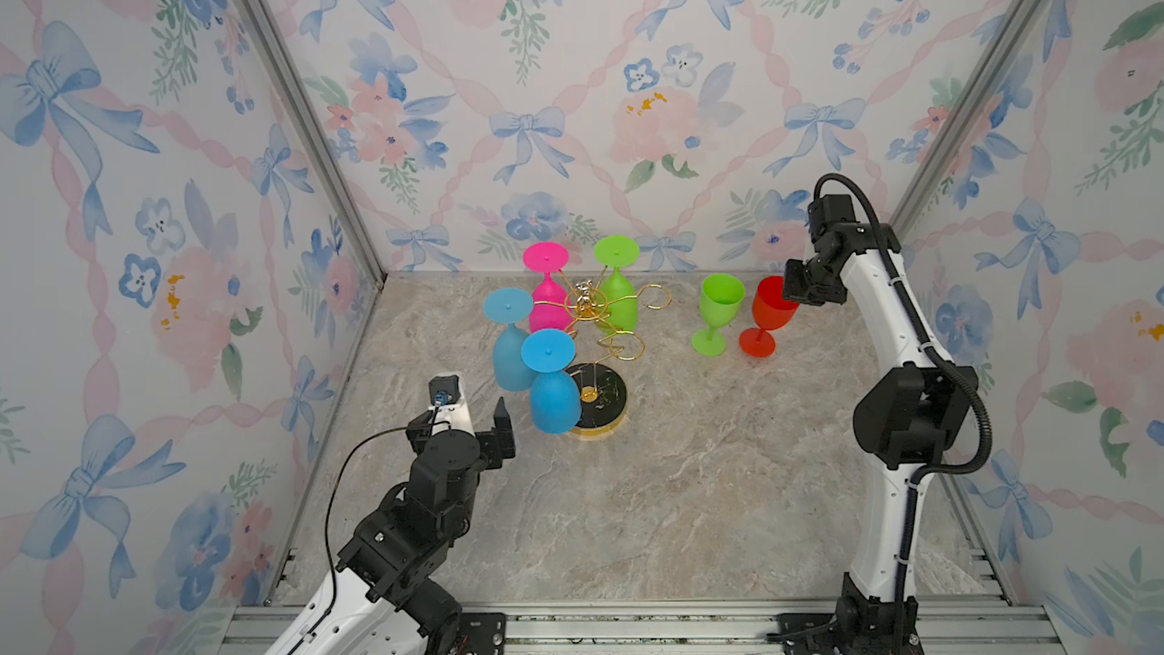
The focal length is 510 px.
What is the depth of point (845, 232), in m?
0.69
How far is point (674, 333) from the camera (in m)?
1.13
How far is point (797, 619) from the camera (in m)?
0.78
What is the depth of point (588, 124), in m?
0.98
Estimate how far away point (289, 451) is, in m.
0.92
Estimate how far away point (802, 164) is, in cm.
104.8
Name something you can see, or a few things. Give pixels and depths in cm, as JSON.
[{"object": "pink wine glass", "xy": [551, 307], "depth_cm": 77.5}, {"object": "teal blue wine glass", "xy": [510, 307], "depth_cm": 77.3}]
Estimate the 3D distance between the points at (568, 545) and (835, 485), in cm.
48.1
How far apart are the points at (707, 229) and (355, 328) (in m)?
0.84
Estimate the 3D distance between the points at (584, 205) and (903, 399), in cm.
75.3
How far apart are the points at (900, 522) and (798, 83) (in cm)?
74.0
